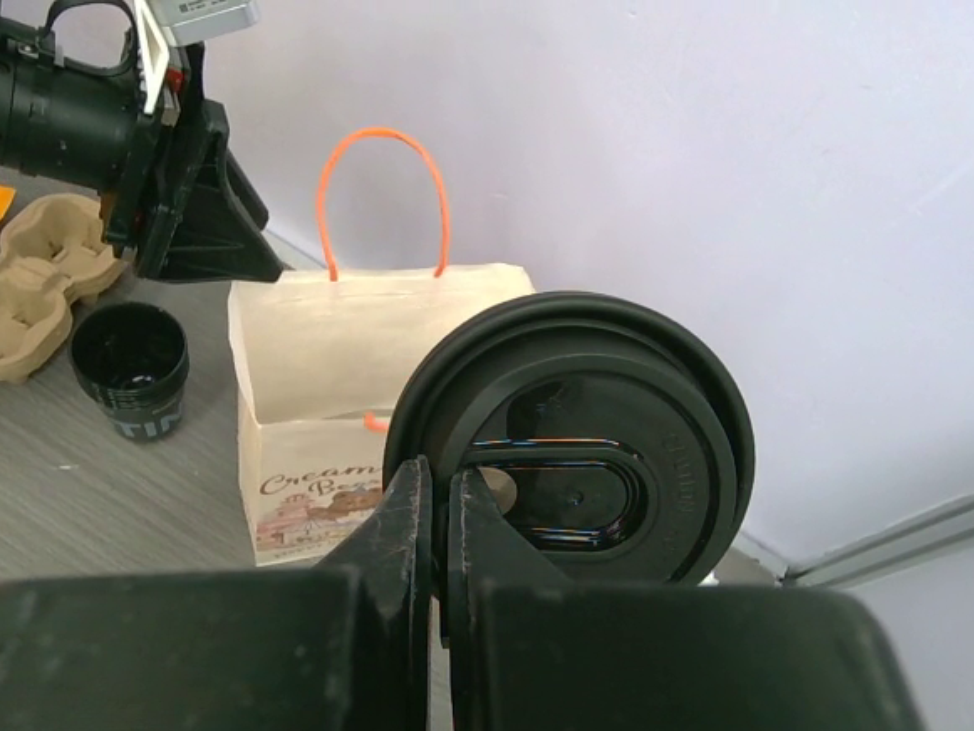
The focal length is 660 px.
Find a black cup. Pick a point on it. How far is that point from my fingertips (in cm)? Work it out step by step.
Where the fingertips would meet: at (445, 481), depth ≈ 14.9 cm
Black cup: at (129, 347), depth ≈ 58.9 cm
Ahead = object depth − fingertip depth = 58.9 − 14.9 = 44.0 cm
Right of the fingertips ≈ -29.3 cm
Down from the fingertips ≈ -6.6 cm
Total distance = √(ahead² + right² + down²) = √(44.0² + (-29.3)² + (-6.6)²) = 53.3 cm
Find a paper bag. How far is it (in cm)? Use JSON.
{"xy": [327, 351], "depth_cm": 45.1}
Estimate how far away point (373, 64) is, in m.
0.584
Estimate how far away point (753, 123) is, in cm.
46.7
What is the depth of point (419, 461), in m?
0.144
